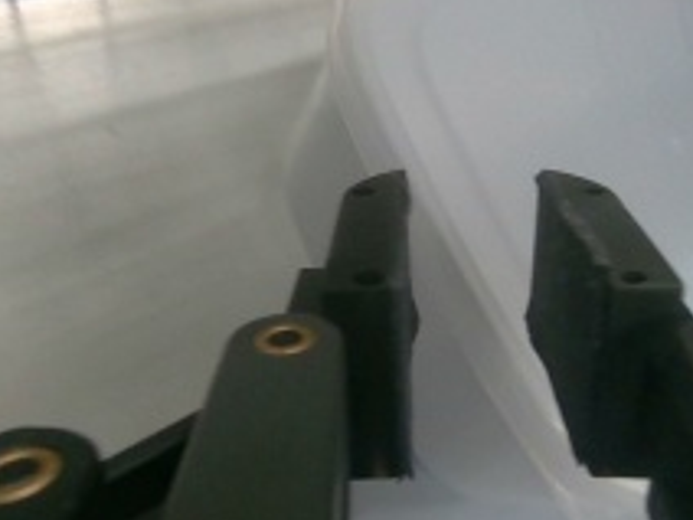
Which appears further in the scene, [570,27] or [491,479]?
[491,479]

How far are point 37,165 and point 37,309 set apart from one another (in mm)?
43

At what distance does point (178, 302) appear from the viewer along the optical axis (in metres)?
0.172

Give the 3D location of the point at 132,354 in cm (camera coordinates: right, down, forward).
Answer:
(-4.7, 2.1, 16.3)

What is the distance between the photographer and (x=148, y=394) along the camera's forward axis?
0.158 metres

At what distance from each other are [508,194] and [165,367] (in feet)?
0.285

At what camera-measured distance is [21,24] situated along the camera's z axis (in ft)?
0.720

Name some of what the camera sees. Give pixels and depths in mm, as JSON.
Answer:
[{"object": "tub", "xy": [648, 135], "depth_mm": 143}]

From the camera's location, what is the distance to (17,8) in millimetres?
223

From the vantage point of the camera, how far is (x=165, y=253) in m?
0.180

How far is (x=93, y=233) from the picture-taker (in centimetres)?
18.0

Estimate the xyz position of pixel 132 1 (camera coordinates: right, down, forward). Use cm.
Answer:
(-6.8, -8.3, 23.4)

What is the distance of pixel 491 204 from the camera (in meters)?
0.119

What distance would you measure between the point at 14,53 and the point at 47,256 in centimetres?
7.3

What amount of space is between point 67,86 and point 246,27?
6.0 centimetres

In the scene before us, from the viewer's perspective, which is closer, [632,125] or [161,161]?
[632,125]

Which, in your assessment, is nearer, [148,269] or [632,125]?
[632,125]

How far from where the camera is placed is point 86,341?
163 mm
